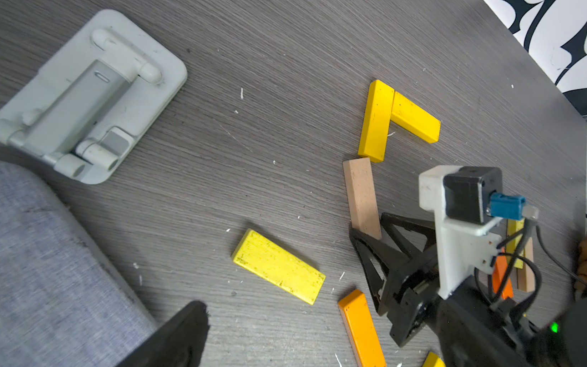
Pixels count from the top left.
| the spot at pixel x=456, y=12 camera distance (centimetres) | 37.7 |
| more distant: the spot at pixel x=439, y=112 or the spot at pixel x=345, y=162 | spot at pixel x=439, y=112 |
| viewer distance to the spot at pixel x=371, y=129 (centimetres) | 26.5 |
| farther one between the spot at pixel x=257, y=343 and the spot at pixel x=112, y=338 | spot at pixel x=257, y=343 |
